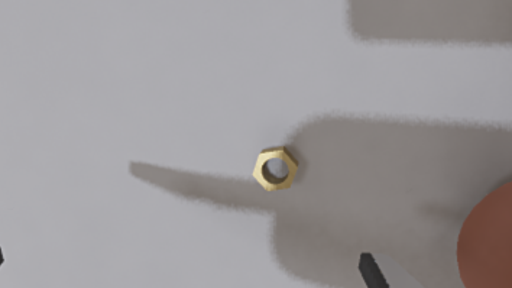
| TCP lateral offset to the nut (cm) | right by 2.8 |
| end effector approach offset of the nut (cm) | 4.2 |
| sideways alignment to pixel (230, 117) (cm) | right by 1.3 |
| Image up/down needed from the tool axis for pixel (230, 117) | up |
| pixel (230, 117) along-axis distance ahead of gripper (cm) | 5.2 |
